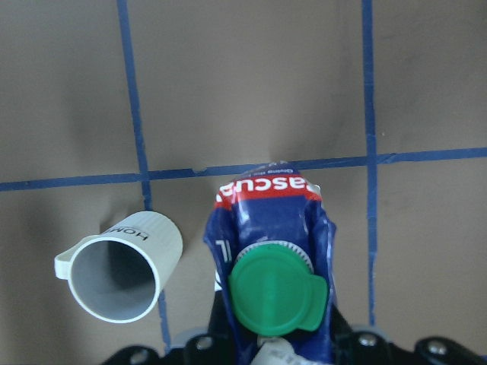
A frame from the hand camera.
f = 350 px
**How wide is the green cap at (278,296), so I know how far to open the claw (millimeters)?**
Just about 34 mm.

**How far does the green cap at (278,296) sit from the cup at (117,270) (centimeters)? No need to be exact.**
They're about 31 cm apart.

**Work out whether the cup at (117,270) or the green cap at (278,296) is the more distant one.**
The cup is the farther one.

